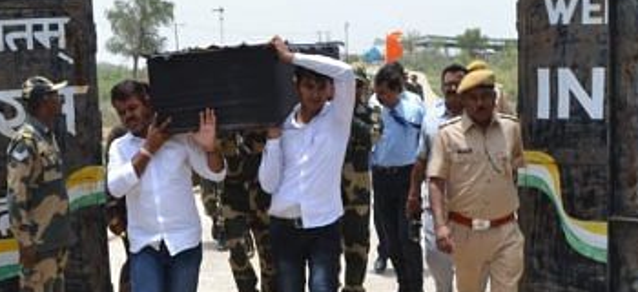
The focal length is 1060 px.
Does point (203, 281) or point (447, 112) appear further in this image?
point (203, 281)

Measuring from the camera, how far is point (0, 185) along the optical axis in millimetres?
6275

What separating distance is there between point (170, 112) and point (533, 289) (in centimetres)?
268

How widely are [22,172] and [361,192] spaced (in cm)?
216

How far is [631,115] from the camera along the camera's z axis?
3.34 metres

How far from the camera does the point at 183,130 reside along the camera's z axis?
5082 millimetres

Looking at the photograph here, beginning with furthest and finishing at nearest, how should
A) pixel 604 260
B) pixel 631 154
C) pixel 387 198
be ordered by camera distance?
1. pixel 387 198
2. pixel 604 260
3. pixel 631 154

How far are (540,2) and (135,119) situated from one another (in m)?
2.46

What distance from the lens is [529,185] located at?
643 cm

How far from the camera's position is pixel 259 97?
4994 millimetres

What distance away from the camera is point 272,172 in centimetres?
516

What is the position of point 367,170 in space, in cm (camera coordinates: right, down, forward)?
(31, 16, 680)

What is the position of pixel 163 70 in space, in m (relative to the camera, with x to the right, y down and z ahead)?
(-0.74, -0.36, 4.99)

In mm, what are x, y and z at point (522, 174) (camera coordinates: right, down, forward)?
(1209, 170, 6430)

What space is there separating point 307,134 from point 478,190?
3.19 ft

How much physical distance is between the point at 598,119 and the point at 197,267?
248cm

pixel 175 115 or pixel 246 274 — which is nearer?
pixel 175 115

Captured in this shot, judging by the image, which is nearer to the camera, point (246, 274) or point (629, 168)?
point (629, 168)

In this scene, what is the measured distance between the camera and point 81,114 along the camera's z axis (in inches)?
249

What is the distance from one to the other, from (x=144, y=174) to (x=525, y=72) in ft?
7.91

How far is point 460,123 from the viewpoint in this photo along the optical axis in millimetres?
5590

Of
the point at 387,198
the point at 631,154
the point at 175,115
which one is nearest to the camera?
the point at 631,154

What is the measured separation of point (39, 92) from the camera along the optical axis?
574 cm
